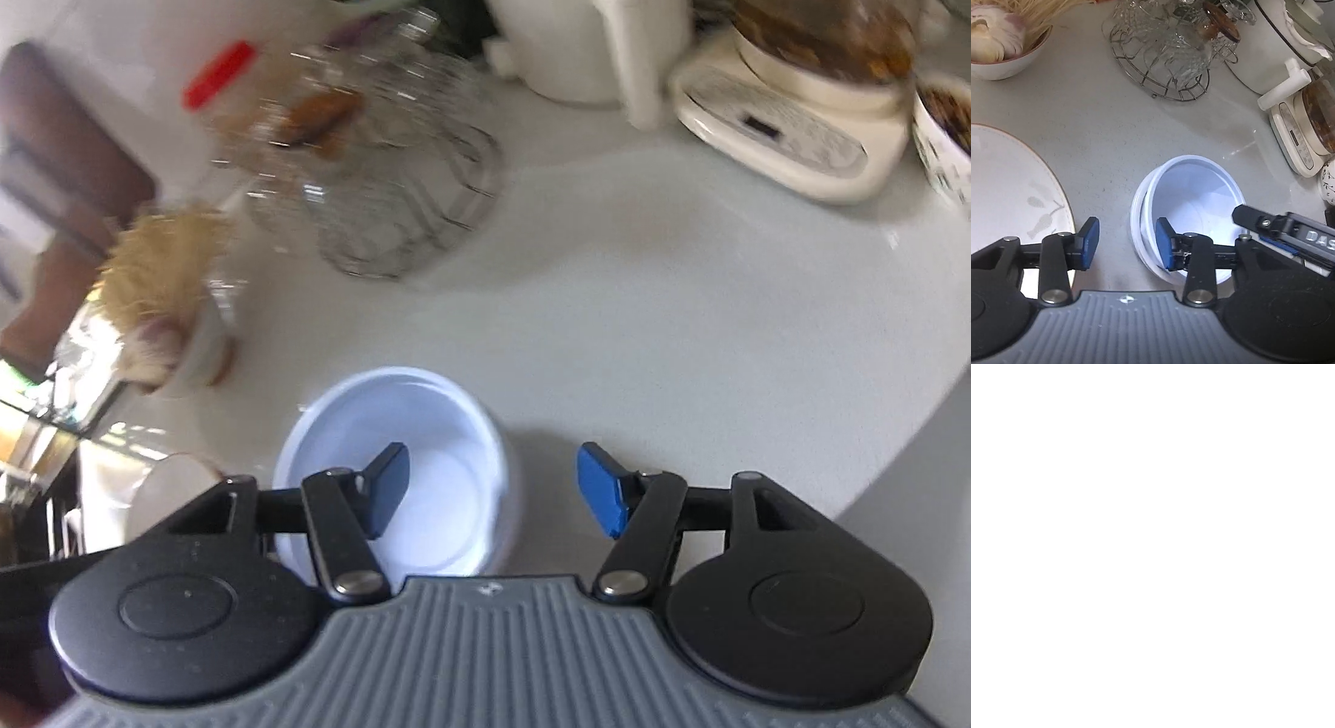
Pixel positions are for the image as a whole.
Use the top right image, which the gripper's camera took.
Camera distance of the pale desk at <1095, 117>?
Answer: Looks like 26.5 centimeters.
Not the pixel distance, the real one: how far is the pale desk at <1095, 117> from the white bowls at <1190, 202>?
Answer: They're about 13.8 centimeters apart.
If you stretched a string from pixel <1029, 162> straight to pixel <1248, 329>, how long would it be?
Answer: approx 18.1 centimeters
What's the depth to the white bowls at <1190, 202>?
Answer: I'd estimate 23.7 centimeters.
